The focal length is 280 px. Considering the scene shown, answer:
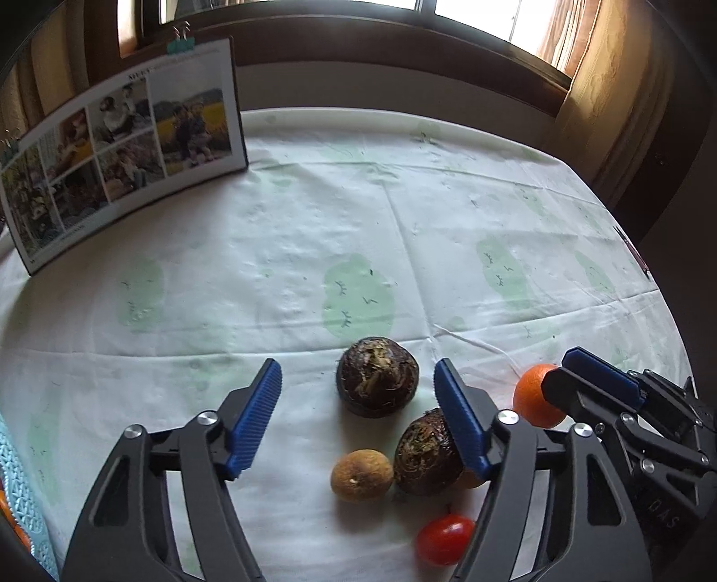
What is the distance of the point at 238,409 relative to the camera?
0.256ft

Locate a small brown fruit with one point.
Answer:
(361,476)

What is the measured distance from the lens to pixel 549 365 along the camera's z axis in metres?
0.120

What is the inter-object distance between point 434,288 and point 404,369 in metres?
0.073

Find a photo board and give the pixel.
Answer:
(121, 148)

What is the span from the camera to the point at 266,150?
25.8cm

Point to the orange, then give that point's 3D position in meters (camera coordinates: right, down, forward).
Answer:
(533, 399), at (0.090, 0.054, 0.111)

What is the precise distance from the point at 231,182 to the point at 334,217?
0.110m

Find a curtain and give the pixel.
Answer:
(596, 90)

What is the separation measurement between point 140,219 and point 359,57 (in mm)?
545

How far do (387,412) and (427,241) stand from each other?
13.4cm

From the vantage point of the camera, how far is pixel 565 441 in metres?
0.060

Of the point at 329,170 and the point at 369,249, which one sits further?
the point at 329,170

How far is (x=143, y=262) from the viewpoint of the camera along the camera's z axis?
16.5 cm

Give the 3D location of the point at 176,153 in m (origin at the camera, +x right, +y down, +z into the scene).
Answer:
(-0.166, -0.130, 0.191)

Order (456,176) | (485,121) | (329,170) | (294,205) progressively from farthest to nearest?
(485,121), (456,176), (329,170), (294,205)

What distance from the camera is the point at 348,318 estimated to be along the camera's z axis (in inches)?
6.34

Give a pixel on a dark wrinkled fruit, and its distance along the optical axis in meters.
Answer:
(377, 377), 0.118 meters

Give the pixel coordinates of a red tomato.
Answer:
[444,538]

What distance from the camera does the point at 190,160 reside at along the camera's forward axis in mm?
202

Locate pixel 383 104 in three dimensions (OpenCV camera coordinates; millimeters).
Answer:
(62, -430, 517)

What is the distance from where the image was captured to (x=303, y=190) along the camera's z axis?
22.4 cm

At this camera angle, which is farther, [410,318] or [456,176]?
[456,176]
